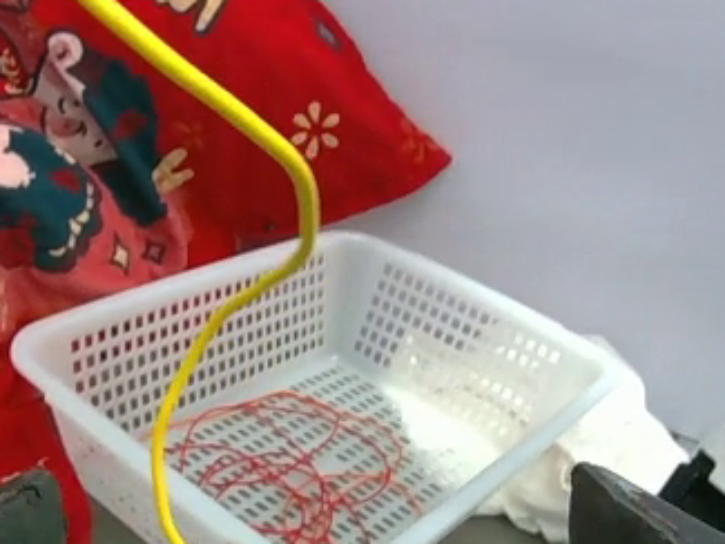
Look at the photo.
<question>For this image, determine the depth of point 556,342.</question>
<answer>64.8 cm.</answer>
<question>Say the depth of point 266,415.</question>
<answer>64.5 cm.</answer>
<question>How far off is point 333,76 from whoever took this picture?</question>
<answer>71.6 cm.</answer>
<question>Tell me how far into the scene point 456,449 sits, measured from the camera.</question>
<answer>66.1 cm.</answer>
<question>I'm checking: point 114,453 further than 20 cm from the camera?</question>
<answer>Yes.</answer>
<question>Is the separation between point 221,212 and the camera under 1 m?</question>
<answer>Yes.</answer>
